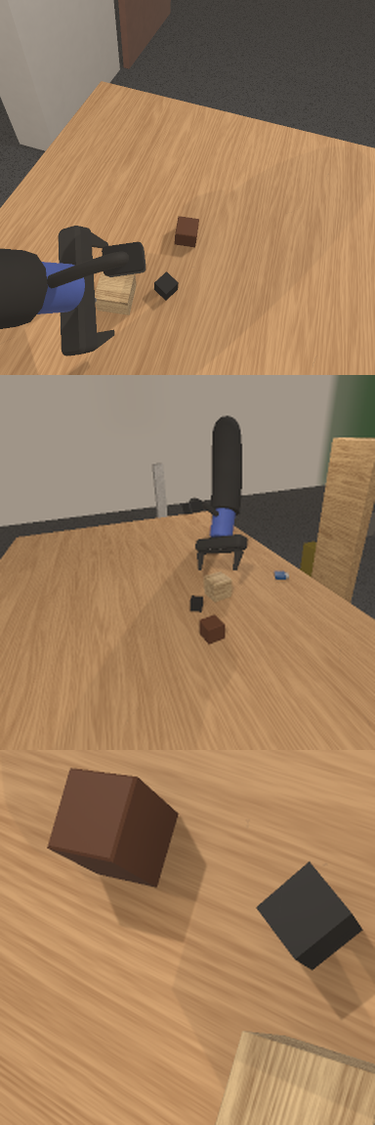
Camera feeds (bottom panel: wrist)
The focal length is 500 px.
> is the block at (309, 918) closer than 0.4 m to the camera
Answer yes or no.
yes
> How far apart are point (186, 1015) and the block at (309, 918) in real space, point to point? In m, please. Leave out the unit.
0.076
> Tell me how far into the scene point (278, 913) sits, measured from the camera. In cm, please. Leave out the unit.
18.6
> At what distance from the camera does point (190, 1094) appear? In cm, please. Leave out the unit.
21.5
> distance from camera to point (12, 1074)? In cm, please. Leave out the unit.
26.4
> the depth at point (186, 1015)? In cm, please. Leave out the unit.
22.4
